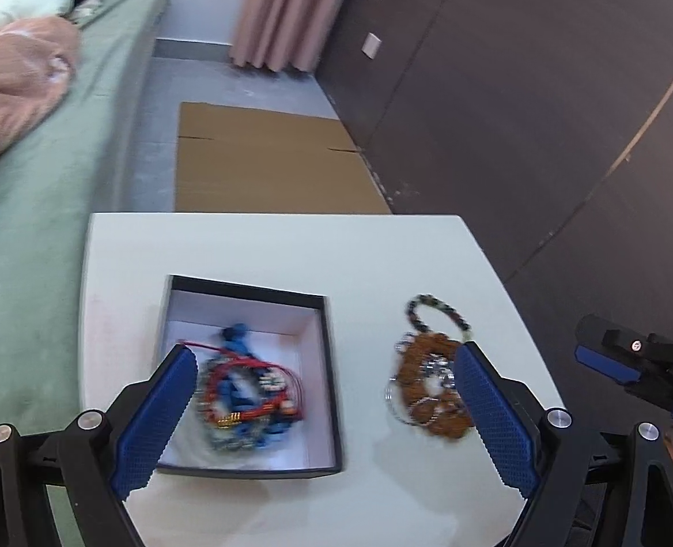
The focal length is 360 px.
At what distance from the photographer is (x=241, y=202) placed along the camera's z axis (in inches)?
38.14

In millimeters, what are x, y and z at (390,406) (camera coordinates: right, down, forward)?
(45, 108, 273)

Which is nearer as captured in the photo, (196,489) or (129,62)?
(196,489)

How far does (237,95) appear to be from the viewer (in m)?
1.31

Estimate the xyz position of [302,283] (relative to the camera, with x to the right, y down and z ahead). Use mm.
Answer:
(-30, 9, 313)

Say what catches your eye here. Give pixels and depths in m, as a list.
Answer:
- white square table [265,250]: 0.319 m

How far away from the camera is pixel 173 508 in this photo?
168 millimetres

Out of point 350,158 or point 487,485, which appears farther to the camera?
point 350,158

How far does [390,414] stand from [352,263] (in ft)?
0.50

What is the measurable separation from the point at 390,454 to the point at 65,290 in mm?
288

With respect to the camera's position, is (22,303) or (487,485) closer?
(22,303)

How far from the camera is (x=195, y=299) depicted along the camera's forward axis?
22.1 cm

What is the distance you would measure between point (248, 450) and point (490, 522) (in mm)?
215

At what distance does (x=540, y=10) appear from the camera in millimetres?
576

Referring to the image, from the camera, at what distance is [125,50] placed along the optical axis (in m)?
0.47

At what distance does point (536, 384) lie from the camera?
0.34 metres

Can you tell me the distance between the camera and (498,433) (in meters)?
0.08

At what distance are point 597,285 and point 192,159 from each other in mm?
1134
